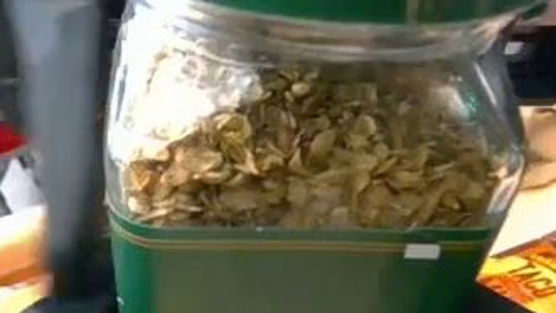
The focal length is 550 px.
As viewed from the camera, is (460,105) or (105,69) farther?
(105,69)

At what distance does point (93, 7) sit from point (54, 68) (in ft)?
0.046

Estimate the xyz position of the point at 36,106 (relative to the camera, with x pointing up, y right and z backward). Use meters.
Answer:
(0.008, -0.038, -0.082)

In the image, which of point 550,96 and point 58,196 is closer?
point 58,196

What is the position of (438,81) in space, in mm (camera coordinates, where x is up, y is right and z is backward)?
(8, 17, -62)

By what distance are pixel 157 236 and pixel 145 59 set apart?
2.0 cm

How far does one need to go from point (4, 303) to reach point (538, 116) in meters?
0.503

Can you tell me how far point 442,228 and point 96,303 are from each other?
45mm

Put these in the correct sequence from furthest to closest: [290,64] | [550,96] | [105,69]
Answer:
[550,96] → [105,69] → [290,64]

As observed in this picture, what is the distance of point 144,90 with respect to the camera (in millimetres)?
59

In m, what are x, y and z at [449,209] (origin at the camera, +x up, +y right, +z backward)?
(-0.006, 0.019, -0.064)

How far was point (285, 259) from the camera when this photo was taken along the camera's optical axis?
6.4 cm

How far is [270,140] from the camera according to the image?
5.9 cm

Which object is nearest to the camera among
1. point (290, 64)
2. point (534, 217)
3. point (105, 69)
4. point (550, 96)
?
point (290, 64)

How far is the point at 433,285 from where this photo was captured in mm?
67

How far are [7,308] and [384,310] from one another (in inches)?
18.94

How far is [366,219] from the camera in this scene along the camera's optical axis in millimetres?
63

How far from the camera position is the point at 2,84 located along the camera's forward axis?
0.417 ft

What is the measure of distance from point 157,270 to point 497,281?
15.15 inches

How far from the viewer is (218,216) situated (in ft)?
0.198

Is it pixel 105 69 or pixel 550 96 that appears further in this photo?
pixel 550 96

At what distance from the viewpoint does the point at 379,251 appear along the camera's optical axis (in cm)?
6.4

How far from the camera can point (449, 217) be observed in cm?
6.4
